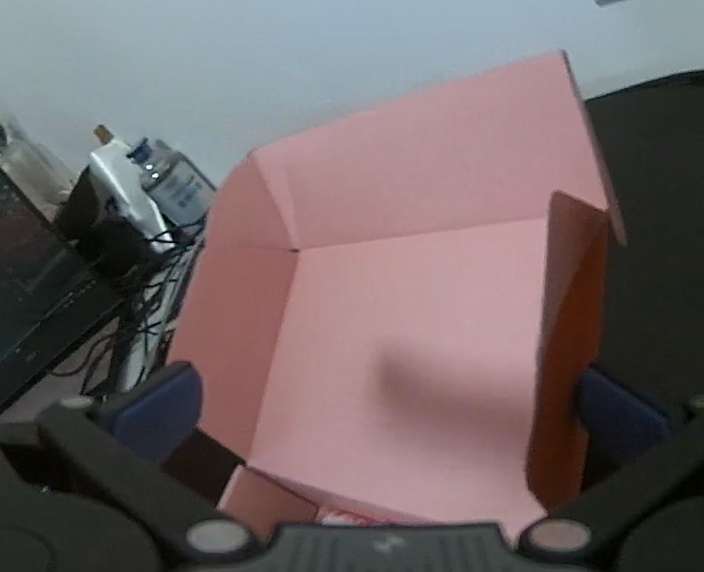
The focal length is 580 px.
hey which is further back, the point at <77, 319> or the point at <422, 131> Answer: point at <77, 319>
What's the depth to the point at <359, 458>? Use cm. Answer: 20.3
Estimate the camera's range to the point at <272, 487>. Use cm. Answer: 24.8
